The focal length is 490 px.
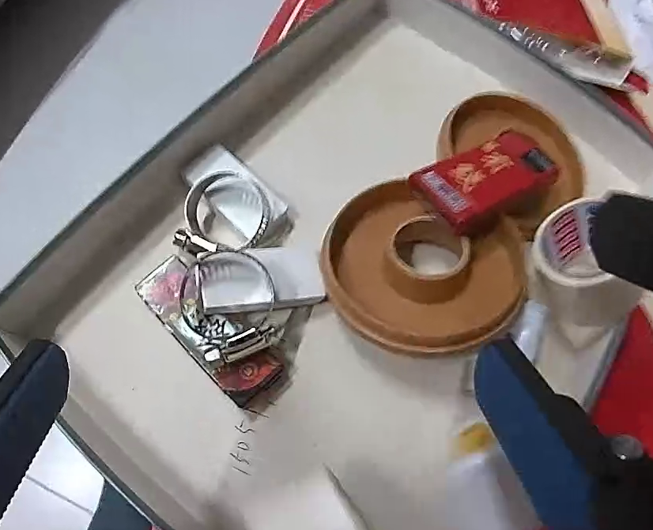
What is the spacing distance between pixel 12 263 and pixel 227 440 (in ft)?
2.038

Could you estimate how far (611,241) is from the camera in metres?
0.095

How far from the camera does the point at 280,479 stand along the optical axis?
6.96 inches

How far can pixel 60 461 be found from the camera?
54.5 centimetres

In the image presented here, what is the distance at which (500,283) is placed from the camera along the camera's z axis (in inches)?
7.35

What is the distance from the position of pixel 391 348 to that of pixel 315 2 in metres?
0.227

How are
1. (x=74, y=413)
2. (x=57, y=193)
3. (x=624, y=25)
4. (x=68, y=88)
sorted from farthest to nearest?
(x=68, y=88), (x=57, y=193), (x=624, y=25), (x=74, y=413)

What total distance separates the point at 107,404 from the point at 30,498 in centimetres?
52.8

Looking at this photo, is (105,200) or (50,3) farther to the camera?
(50,3)

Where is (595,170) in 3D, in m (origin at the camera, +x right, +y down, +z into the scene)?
(0.160, -0.050, 0.251)

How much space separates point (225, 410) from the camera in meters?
0.184

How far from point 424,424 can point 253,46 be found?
2.667ft

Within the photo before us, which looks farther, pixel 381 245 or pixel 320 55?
pixel 320 55

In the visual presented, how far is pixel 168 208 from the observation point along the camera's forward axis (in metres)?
0.211

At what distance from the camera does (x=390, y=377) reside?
0.196m

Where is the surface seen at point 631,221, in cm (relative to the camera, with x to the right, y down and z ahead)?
(6.5, -0.7, 8.9)

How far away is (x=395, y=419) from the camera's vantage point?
7.47 inches

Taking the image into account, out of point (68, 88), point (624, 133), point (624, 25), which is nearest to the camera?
point (624, 133)

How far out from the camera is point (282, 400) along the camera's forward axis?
0.188 meters

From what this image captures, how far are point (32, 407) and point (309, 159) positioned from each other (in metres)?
0.176

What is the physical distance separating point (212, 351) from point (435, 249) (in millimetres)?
102

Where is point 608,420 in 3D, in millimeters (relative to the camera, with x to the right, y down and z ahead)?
(138, 79, 201)

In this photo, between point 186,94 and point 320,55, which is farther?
point 186,94
